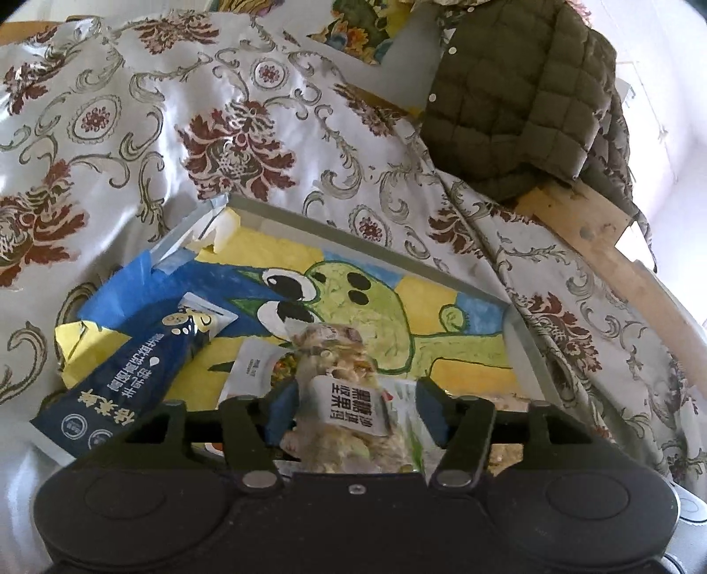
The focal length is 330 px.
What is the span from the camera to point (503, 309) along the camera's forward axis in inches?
14.54

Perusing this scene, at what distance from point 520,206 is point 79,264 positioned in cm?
70.1

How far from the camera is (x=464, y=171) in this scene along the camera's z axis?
25.54 inches

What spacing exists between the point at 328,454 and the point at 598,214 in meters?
0.630

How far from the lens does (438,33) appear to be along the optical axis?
73.8 cm

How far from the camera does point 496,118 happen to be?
583mm

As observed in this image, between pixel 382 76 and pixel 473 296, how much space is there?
810mm

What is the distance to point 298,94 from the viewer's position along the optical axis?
42.7 cm

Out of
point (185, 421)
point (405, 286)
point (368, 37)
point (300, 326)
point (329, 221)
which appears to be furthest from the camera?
point (368, 37)

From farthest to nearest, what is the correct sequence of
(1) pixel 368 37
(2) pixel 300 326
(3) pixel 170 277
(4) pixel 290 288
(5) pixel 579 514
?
(1) pixel 368 37
(4) pixel 290 288
(2) pixel 300 326
(3) pixel 170 277
(5) pixel 579 514

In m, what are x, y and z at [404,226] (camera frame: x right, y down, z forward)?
(0.069, -0.116, 0.475)

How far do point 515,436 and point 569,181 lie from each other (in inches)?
23.26

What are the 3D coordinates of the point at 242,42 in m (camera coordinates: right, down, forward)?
(-0.189, -0.434, 0.392)

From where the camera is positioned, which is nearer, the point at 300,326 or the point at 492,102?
the point at 300,326

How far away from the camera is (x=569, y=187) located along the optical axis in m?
0.523

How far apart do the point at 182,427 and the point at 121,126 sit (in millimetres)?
352

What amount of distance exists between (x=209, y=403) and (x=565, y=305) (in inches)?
17.75

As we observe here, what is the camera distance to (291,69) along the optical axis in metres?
0.430

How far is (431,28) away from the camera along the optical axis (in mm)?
724

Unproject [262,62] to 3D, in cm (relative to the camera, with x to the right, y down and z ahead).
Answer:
(-14.9, -37.9, 40.0)

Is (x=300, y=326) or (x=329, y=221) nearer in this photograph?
(x=300, y=326)

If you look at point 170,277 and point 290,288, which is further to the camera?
point 290,288

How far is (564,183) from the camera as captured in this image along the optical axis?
53.1 centimetres
